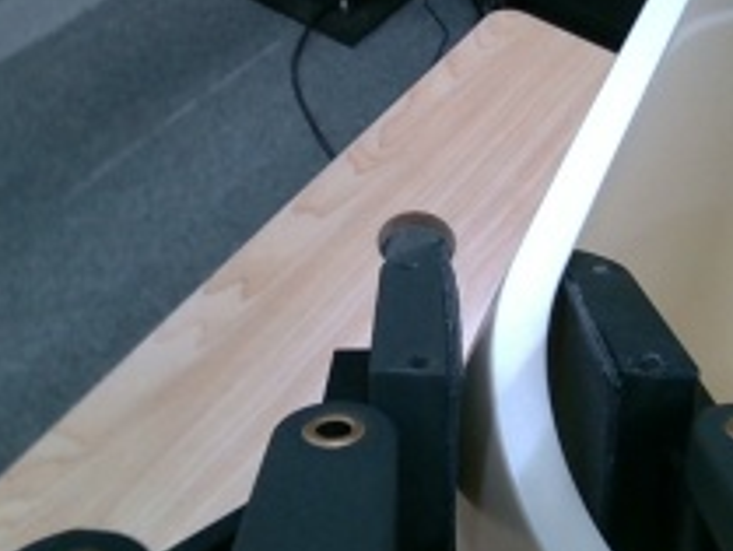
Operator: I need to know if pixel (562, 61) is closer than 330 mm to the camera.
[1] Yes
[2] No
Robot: [2] No
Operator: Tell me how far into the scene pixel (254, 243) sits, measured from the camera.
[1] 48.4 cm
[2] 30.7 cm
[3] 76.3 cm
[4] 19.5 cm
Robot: [1] 48.4 cm
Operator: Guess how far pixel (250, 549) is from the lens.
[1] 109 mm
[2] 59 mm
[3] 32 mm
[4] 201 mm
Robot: [2] 59 mm
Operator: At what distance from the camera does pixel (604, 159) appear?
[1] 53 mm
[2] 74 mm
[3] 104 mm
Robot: [3] 104 mm
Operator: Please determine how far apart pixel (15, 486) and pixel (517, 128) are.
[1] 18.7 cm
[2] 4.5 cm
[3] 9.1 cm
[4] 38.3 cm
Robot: [4] 38.3 cm
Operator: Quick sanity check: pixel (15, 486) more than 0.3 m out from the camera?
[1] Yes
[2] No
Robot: [1] Yes
